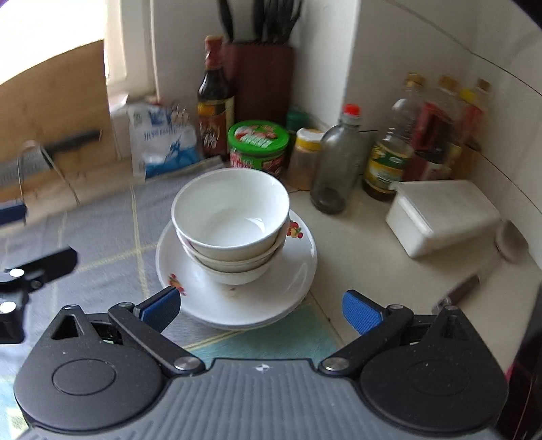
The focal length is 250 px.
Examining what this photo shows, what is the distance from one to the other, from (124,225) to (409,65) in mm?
559

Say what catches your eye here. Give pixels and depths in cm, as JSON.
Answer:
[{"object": "grey checked cloth", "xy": [102, 237], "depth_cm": 33.4}, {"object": "white lidded box", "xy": [440, 217], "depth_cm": 28.8}, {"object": "green-lidded jar", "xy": [259, 146], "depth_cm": 38.4}]

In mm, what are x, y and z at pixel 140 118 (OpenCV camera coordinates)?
(-233, -212, 404)

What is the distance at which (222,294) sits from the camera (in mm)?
269

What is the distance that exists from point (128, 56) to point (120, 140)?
226mm

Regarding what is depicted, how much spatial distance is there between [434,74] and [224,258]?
0.54 m

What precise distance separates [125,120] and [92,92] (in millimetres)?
97

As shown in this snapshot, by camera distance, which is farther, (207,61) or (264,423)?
(207,61)

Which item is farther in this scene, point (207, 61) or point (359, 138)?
point (207, 61)

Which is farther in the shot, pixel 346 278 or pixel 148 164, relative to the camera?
pixel 148 164

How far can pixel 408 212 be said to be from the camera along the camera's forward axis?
12.16 inches

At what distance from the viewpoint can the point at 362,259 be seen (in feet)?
1.08

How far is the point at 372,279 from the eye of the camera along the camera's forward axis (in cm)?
30.7

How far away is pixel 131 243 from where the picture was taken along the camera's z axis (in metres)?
0.33

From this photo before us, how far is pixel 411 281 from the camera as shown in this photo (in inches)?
11.95

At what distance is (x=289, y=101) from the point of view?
46.3 cm

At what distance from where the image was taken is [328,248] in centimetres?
34.2

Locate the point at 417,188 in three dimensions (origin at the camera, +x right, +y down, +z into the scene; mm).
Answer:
(237, -63, 327)
